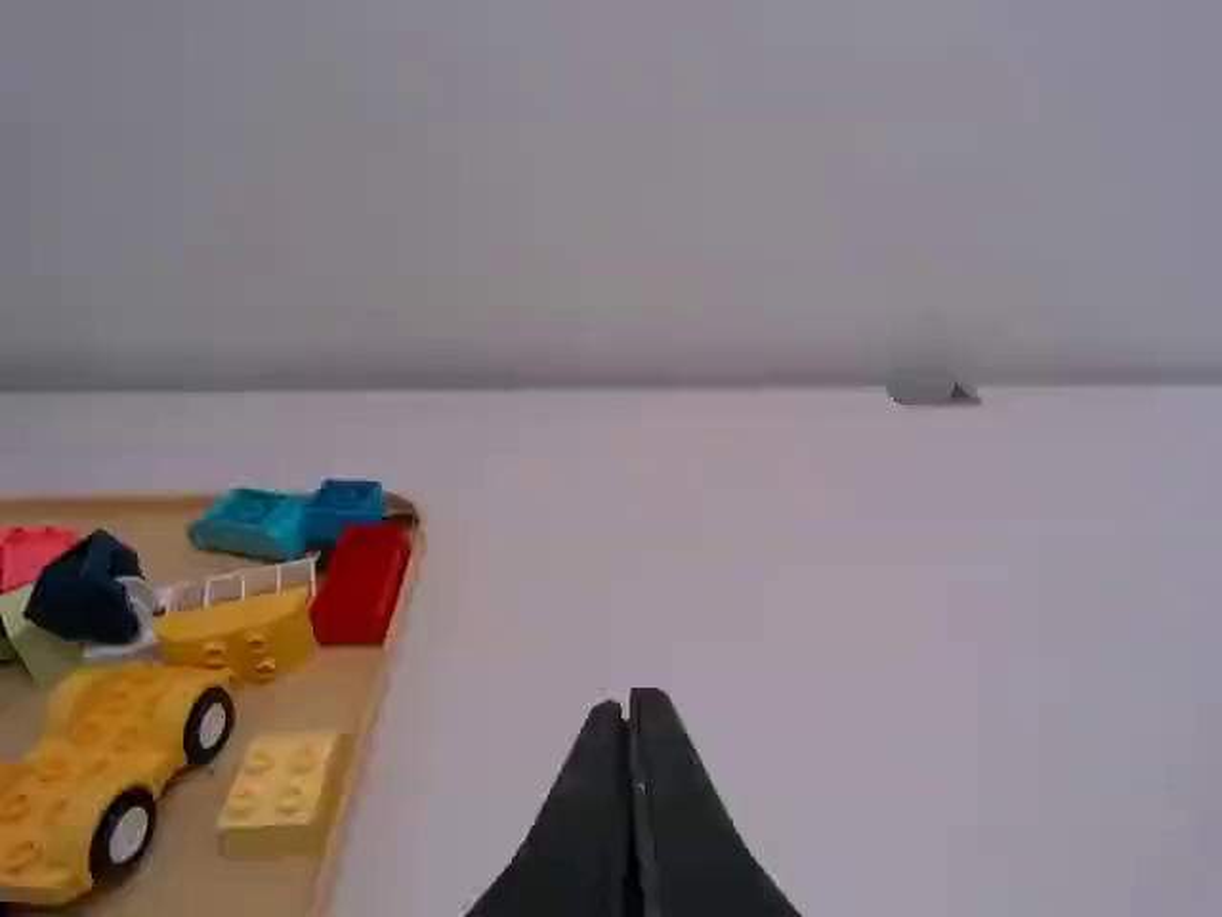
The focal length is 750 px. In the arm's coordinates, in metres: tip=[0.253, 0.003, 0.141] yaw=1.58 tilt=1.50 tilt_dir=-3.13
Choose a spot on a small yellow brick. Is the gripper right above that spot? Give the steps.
Small yellow brick: pixel (285, 789)
Where the gripper would land: below the image
Gap right in the image ≈ -0.123 m
Gap up in the image ≈ 0.103 m
Image right, in the arm's axes = (cos(yaw), sin(yaw)) = (cos(1.58), sin(1.58)) = (-0.009, 1.000)
Image up, in the arm's axes = (-sin(yaw), cos(yaw)) = (-1.000, -0.009)
Move = gap right × image right + gap up × image up = -0.123 × (-0.009, 1.000) + 0.103 × (-1.000, -0.009) = (-0.102, -0.124) m
Goal = tip + move = (0.253, 0.003) + (-0.102, -0.124) = (0.151, -0.121) m
Length of the move = √((-0.102)² + (-0.124)²) = 0.161 m
Lined up (within 0.02 m)? 0.161 ≥ 0.02, so no
